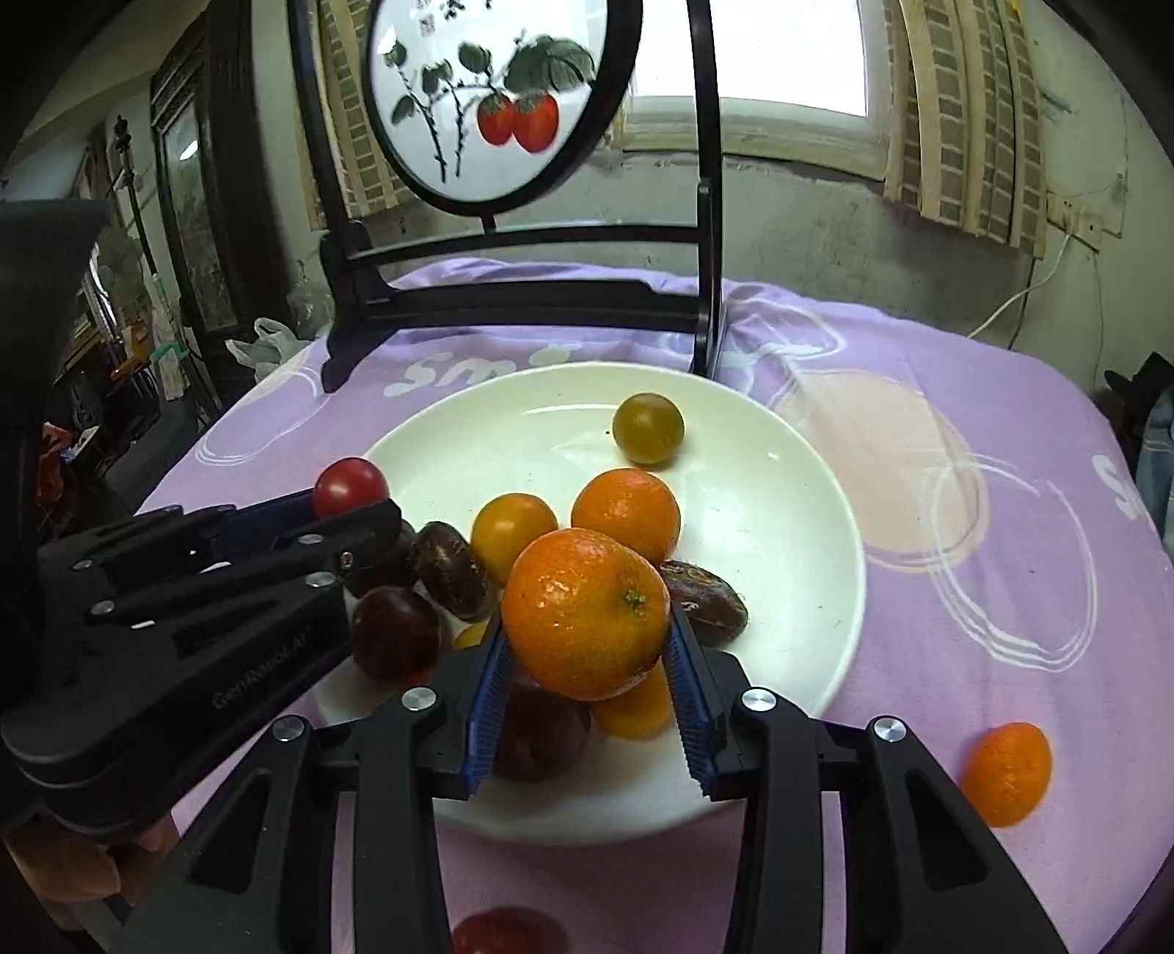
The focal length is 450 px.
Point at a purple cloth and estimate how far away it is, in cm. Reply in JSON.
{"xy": [954, 411], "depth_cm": 24.3}
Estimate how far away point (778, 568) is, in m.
0.189
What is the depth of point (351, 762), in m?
0.061
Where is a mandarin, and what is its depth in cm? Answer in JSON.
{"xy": [585, 613], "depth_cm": 9.4}
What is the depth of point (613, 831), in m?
0.103
